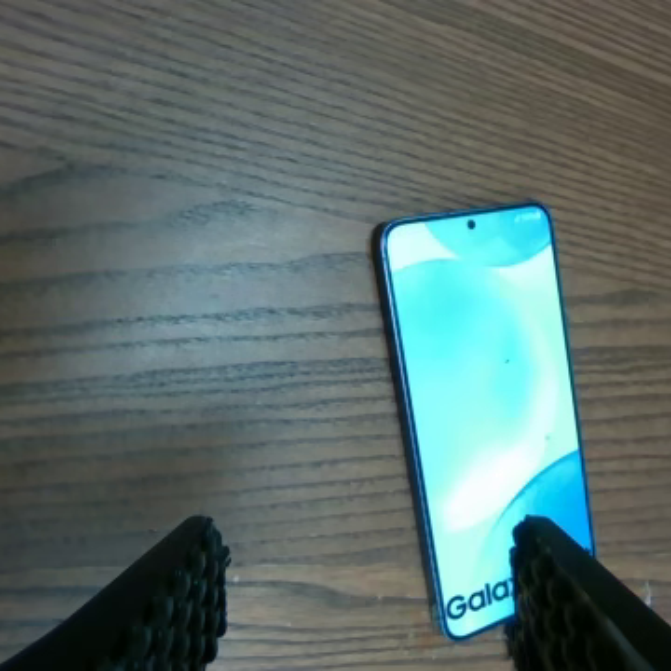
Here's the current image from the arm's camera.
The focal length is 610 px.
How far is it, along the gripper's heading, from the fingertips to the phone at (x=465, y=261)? 14.3 cm
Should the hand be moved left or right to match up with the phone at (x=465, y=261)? right
